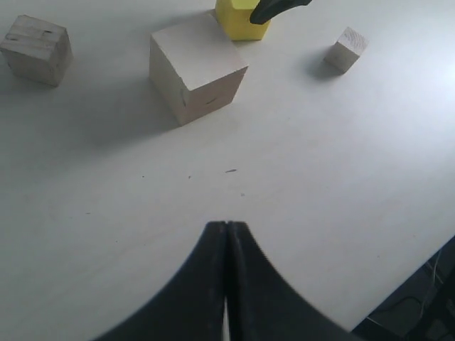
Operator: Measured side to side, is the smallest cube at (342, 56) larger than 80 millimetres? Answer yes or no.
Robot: no
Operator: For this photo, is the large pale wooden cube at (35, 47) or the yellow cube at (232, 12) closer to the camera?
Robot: large pale wooden cube
